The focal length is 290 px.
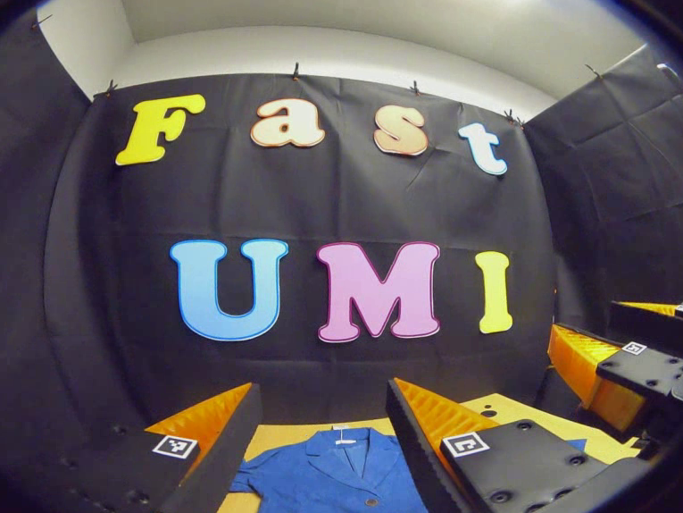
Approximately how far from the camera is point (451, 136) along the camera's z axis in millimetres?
1014

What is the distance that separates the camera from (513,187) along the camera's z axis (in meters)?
1.042

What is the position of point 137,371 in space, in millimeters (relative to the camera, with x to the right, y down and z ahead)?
(-645, 415, 670)

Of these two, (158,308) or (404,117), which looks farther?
(404,117)

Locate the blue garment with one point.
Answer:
[335, 494]

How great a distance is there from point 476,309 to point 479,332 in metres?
0.094

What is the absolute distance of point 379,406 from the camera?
2.633 feet

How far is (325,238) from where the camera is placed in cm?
84.3

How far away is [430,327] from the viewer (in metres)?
0.863

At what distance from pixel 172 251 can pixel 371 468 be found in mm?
857

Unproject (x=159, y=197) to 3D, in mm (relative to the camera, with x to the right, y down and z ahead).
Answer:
(-553, -213, 731)

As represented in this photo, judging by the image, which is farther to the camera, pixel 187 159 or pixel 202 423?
pixel 187 159

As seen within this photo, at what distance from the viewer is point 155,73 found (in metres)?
0.850

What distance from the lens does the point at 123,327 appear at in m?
0.670

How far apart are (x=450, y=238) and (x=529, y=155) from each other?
0.785 meters

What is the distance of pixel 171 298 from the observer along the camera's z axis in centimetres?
71.0

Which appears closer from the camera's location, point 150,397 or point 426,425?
point 426,425

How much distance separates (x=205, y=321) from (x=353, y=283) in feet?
1.473
